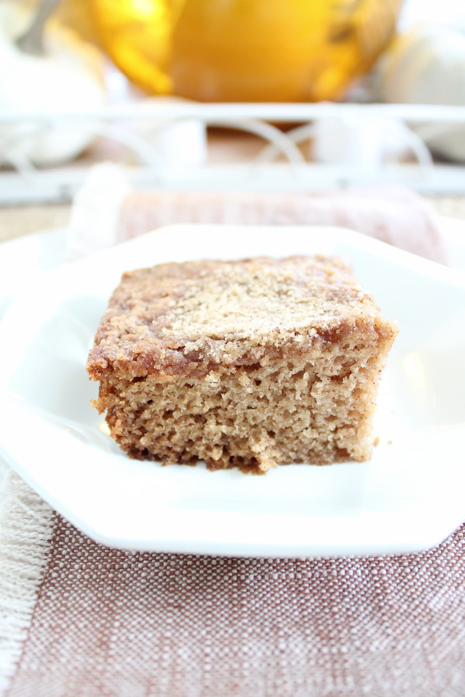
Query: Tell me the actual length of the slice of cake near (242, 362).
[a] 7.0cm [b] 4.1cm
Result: [a] 7.0cm
